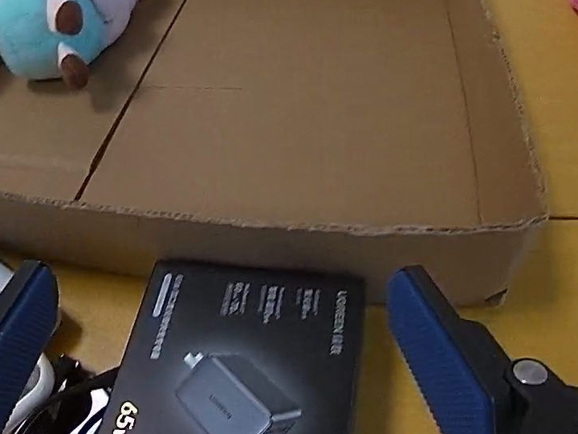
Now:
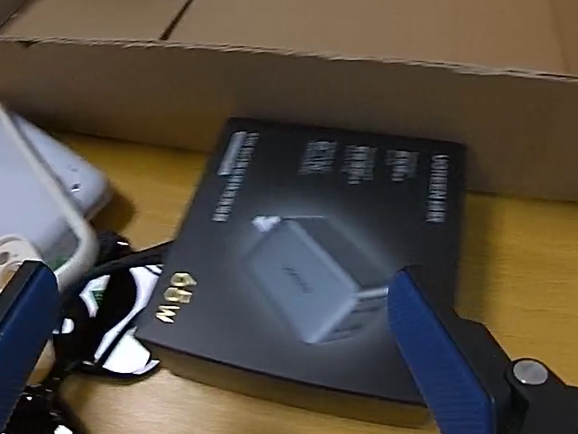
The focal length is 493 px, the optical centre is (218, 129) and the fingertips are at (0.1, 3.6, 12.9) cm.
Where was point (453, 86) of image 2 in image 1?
[350, 242]
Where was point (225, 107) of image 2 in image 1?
[155, 251]
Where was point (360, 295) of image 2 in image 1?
[272, 419]
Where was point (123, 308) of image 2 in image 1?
[81, 421]
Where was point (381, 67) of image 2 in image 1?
[285, 232]
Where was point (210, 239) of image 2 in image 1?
[147, 375]
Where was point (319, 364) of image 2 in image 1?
out of view
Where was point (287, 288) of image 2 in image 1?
[213, 415]
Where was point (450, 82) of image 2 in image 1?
[347, 240]
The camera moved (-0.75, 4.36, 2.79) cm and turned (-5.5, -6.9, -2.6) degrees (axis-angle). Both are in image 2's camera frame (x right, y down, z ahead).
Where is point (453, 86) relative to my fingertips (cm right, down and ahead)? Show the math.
In image 1: (350, 242)
Lens distortion: too large to triangulate
Estimated depth ~ 15.2 cm
Right of the camera ~ 7.9 cm
Down from the camera ~ -1.5 cm
Offset = (right, down, depth) - fingertips = (7.9, -1.5, 15.2) - (0.1, 3.6, 12.9) = (7.8, -5.1, 2.3) cm
Between the fingers? no
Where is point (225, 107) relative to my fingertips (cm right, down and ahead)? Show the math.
In image 1: (155, 251)
Lens distortion: small
With the camera's turn undone = (155, 251) rotated by (5.5, 6.9, 2.6) degrees = (211, 199)
Disparity in y = 199 - 107 = 92 px
Pixels from centre = 199 - 129 = 70 px
Depth = (focal length * move down - pixels from centre * move ahead) / disparity = (493 * 4.36 - 70 * 2.79) / 92 = (2149.48 - 195.3) / 92 = 1954.18 / 92 = 21.2 cm
Right of the camera = (x - centre x) * depth / focal length = (225 - 218) * 21.2 / 493 = 0.3 cm
Down from the camera = (y - centre y) * depth / focal length = (107 - 129) * 21.2 / 493 = -0.9 cm
Offset = (right, down, depth) - fingertips = (0.3, -0.9, 21.2) - (0.1, 3.6, 12.9) = (0.2, -4.5, 8.3) cm
Between the fingers? no
